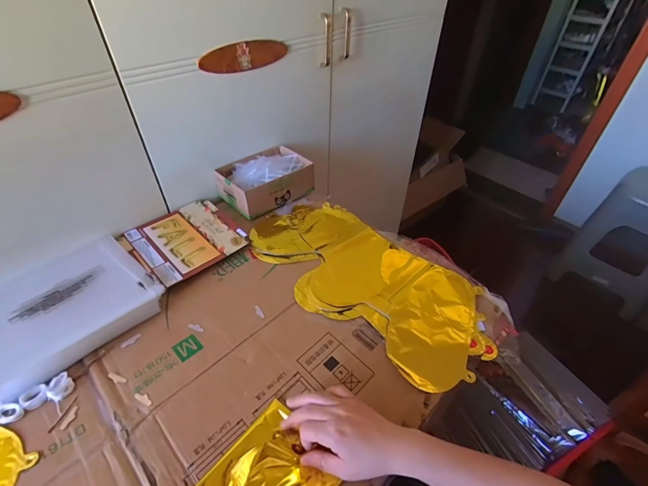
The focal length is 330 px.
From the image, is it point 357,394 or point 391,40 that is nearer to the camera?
point 357,394

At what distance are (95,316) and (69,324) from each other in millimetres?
34

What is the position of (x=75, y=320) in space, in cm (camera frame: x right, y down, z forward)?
(-37.2, 11.6, 49.9)

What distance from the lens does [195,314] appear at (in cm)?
52.6

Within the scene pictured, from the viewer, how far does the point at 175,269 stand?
1.897ft

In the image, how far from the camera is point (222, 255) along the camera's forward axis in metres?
0.61

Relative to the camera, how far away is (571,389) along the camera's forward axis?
2.378 feet

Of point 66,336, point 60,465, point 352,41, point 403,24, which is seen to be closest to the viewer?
point 60,465

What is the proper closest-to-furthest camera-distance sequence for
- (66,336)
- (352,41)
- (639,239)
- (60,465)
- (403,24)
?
1. (60,465)
2. (66,336)
3. (352,41)
4. (403,24)
5. (639,239)

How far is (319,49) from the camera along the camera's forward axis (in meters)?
0.75

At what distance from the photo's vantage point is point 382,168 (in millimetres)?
1497

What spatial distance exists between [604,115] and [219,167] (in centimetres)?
143.0

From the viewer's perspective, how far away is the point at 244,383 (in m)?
0.44

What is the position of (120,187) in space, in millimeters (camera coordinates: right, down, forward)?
(-385, -105, 632)

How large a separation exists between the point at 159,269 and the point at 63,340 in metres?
0.16

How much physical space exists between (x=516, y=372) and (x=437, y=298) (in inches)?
14.95

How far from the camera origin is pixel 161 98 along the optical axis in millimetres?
595

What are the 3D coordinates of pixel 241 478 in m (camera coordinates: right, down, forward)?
(-0.090, 0.254, 0.361)

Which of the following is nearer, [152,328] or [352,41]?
[152,328]

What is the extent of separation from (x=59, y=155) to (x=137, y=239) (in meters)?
0.18

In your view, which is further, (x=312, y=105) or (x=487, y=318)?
(x=312, y=105)

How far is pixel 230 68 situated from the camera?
25.21 inches

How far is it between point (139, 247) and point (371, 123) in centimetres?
108.7
